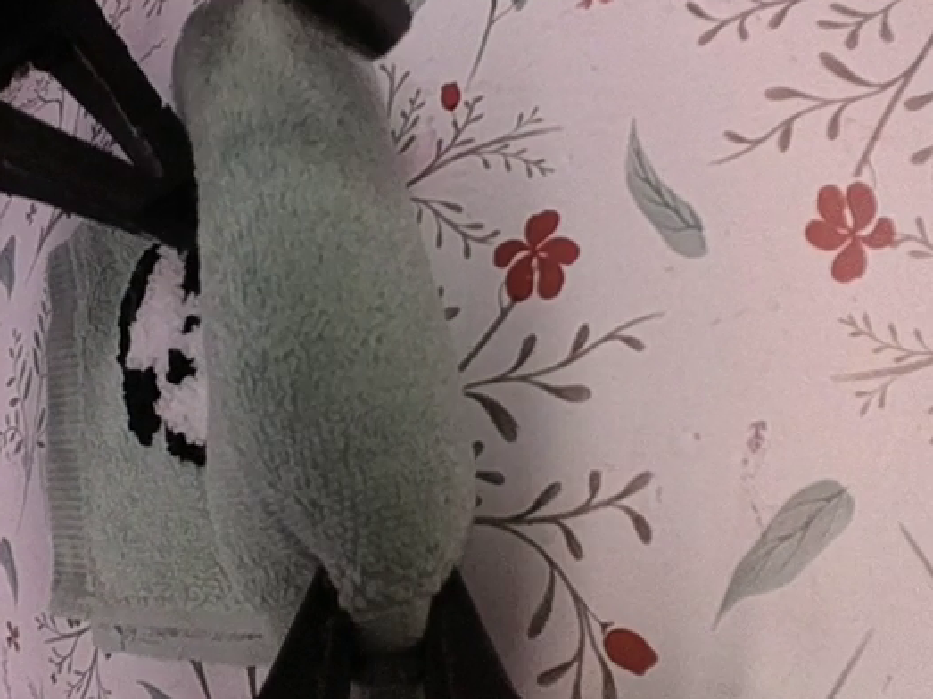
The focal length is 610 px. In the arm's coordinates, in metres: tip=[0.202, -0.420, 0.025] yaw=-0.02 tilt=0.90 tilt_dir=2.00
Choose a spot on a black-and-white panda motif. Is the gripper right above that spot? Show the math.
Black-and-white panda motif: pixel (159, 353)
Where the gripper would land: (387, 589)
Gap right in the image ~ -0.062 m
Gap up in the image ~ 0.048 m
Image right, in the arm's axes = (cos(yaw), sin(yaw)) = (cos(-0.02), sin(-0.02)) = (1.000, -0.020)
Image up, in the arm's axes = (-sin(yaw), cos(yaw)) = (0.020, 1.000)
Move = gap right * image right + gap up * image up = -0.062 * (1.000, -0.020) + 0.048 * (0.020, 1.000) = (-0.061, 0.049) m
Target = tip + move = (0.202, -0.420) + (-0.061, 0.049) = (0.141, -0.371) m
Distance to move = sqrt((-0.061)**2 + 0.049**2) = 0.078 m
Lined up (within 0.02 m)? 0.078 >= 0.02, so no
